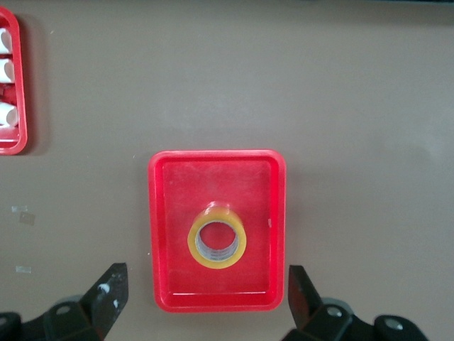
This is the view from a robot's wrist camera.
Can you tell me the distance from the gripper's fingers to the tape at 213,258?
roughly 39.1 centimetres
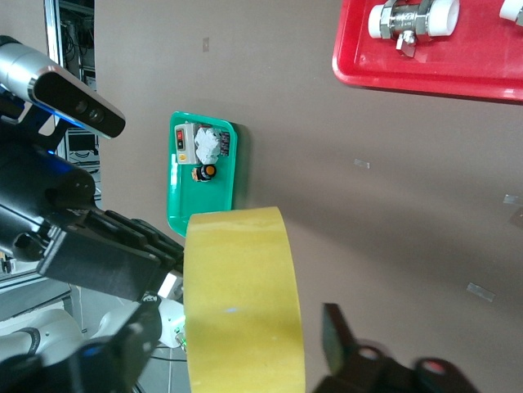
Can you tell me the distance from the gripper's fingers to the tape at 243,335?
roughly 3.5 centimetres
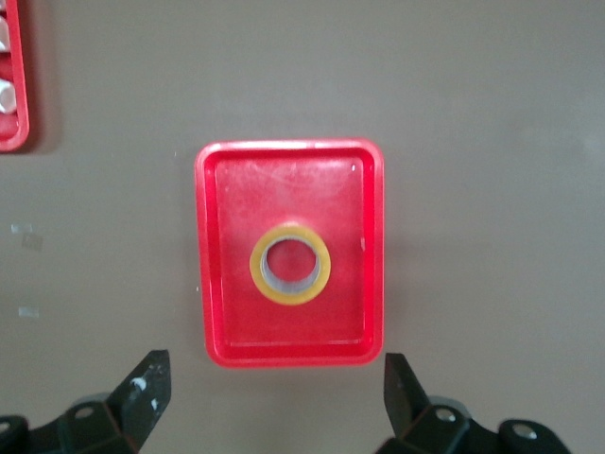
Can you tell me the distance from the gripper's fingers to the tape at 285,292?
roughly 35.6 centimetres
